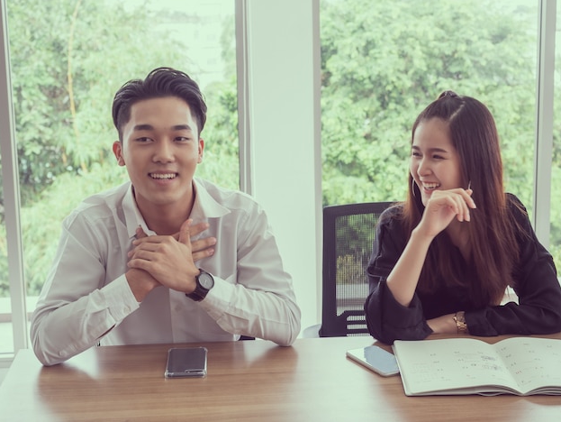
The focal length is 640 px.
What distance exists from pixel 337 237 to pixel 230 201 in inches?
15.7

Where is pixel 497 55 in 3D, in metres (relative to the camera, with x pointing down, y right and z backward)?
(-0.75, 1.05, -3.09)

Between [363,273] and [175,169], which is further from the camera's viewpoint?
[363,273]

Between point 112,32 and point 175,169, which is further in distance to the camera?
point 112,32

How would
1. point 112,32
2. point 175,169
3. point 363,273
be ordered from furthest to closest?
point 112,32 → point 363,273 → point 175,169

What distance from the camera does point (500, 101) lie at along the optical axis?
3.12m

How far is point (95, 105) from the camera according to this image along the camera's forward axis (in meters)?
2.98

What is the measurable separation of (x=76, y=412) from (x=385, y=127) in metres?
2.23

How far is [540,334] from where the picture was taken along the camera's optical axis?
168cm

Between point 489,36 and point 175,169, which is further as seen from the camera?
point 489,36

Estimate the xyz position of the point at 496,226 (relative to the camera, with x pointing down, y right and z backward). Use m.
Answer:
(0.05, 0.62, -1.84)

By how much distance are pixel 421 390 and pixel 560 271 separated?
2.29 metres

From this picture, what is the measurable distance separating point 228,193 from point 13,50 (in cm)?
162

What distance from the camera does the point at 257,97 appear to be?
2.99 meters

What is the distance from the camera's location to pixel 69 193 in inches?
119

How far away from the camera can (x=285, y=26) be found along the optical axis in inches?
116

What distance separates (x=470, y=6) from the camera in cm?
303

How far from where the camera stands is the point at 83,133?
2995 millimetres

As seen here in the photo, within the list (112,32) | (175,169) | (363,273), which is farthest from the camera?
(112,32)

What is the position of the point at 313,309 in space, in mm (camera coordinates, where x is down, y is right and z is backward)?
(478, 162, -3102)

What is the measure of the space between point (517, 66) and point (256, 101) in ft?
4.19

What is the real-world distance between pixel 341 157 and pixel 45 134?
141 cm

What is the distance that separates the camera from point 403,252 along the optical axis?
1719mm
